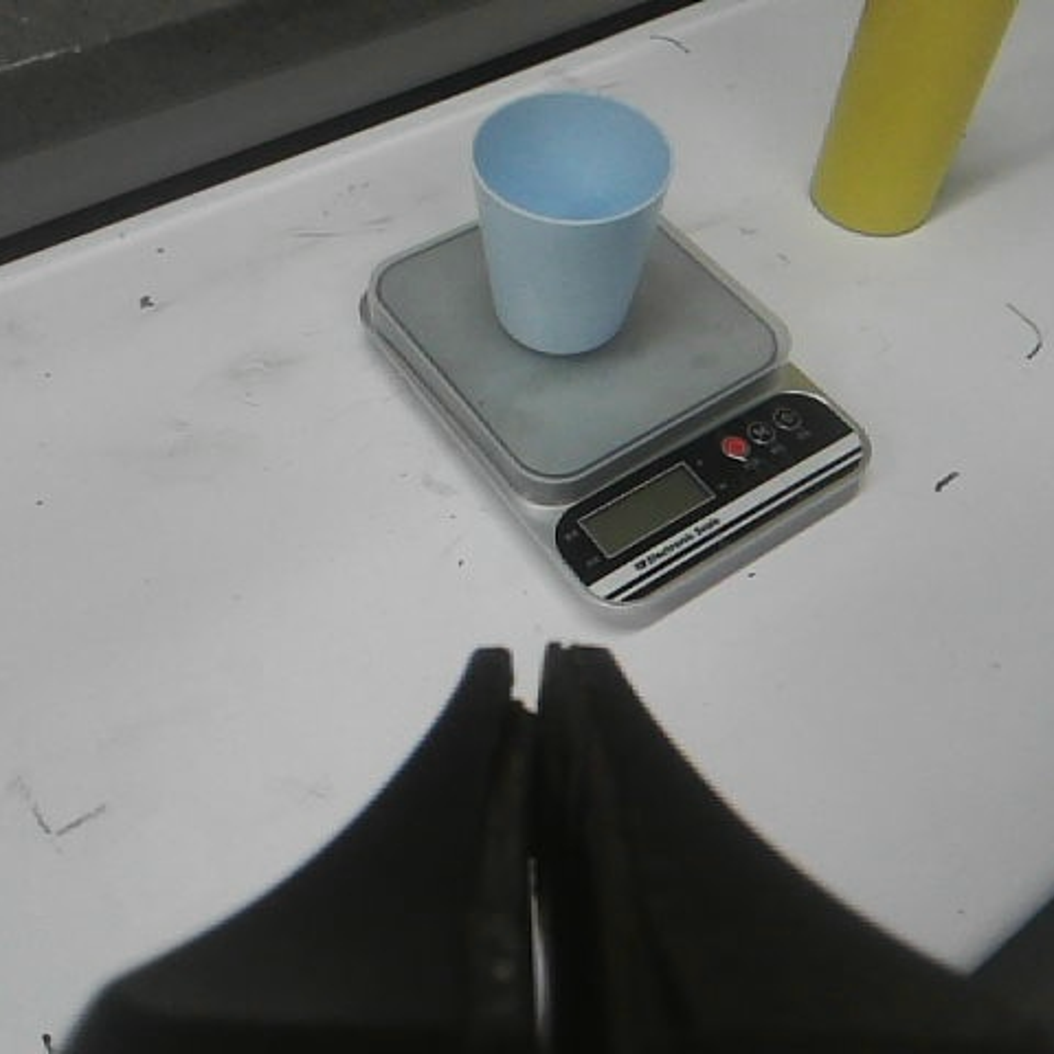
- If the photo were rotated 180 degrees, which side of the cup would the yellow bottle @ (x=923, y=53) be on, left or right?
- left
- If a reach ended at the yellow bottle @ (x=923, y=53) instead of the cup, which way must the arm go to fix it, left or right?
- left
